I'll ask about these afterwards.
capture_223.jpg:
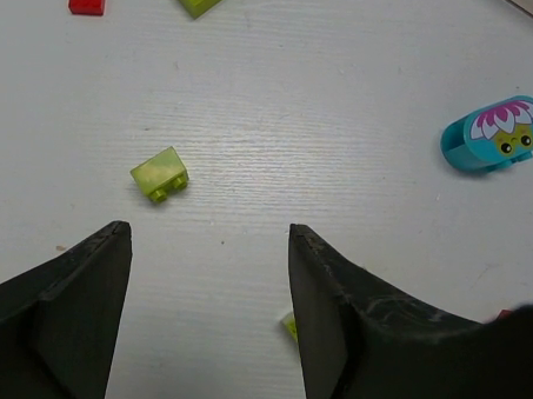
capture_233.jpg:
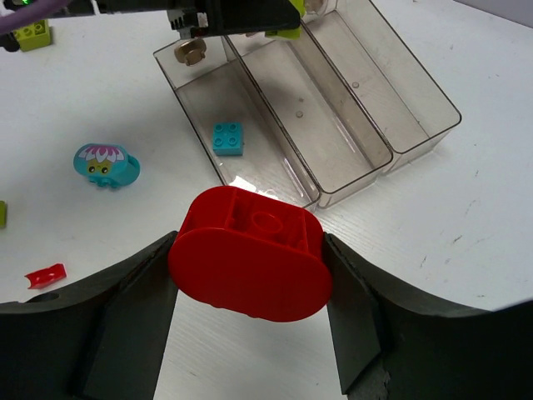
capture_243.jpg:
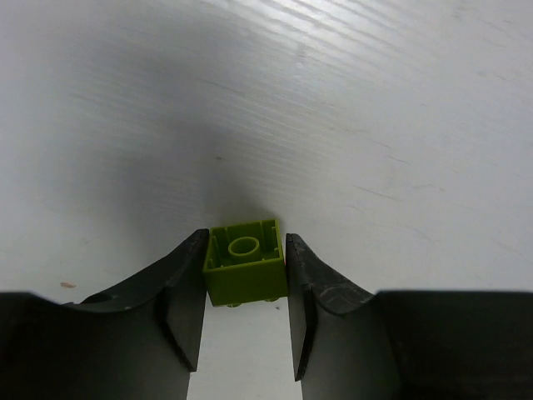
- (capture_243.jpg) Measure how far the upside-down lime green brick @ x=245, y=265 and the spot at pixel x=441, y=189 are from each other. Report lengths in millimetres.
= 107
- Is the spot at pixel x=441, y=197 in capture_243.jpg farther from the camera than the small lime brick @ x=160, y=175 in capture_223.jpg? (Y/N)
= N
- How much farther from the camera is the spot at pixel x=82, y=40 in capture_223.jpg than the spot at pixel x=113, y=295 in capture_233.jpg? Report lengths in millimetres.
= 243
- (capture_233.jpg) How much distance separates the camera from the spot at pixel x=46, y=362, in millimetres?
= 59
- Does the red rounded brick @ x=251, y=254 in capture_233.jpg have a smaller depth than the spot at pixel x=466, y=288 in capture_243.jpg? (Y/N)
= Y
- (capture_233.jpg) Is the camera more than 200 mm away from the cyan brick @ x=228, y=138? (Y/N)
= Y
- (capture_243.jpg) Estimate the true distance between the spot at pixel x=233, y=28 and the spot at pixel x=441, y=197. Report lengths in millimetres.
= 126
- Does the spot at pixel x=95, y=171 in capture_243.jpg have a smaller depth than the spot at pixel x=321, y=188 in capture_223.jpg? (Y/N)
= Y
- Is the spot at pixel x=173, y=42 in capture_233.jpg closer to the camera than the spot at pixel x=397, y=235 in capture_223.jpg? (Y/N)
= N
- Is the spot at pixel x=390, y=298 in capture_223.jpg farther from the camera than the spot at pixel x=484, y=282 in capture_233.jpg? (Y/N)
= N
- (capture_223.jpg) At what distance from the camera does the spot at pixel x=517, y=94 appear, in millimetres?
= 360
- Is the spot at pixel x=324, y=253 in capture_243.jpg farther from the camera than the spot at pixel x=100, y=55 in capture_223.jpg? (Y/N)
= N
